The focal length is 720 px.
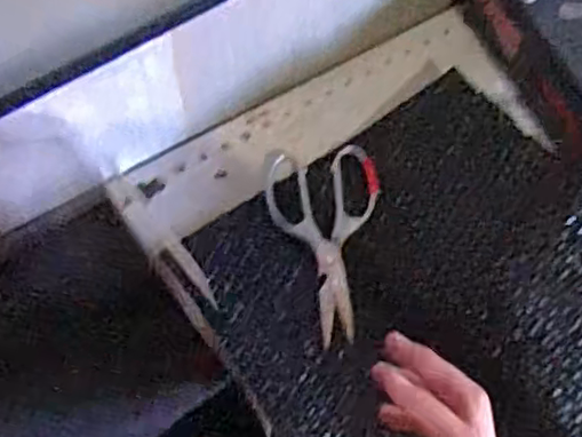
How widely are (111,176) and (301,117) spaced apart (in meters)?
0.209

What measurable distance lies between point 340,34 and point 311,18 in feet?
0.188

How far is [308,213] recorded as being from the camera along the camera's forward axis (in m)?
0.706

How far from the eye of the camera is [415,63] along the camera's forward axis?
2.615 feet

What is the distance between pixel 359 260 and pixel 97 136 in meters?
0.282

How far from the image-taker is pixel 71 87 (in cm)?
62.2

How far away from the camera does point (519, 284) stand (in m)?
0.598

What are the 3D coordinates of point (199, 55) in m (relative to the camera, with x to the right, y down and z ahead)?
(-0.086, -0.154, 0.684)

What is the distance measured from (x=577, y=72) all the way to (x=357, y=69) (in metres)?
0.248

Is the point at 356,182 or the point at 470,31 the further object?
the point at 470,31

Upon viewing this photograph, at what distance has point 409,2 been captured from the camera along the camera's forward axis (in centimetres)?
79.8

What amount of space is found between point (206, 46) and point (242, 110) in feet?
0.434

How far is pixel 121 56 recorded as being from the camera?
63.3cm

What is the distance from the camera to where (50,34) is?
585mm

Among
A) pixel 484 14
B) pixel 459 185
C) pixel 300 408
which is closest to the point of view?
pixel 300 408

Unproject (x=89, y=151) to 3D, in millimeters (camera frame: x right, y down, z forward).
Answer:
(-200, -67, 722)

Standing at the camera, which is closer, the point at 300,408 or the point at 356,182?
the point at 300,408

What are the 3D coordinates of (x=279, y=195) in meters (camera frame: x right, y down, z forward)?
(-0.011, -0.023, 0.718)

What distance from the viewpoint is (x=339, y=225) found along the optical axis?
0.695m

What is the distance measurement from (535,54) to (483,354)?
0.300 meters

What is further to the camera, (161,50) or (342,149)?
(342,149)

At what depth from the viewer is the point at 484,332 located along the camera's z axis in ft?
1.955

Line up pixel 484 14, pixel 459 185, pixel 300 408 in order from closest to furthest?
pixel 300 408 → pixel 459 185 → pixel 484 14
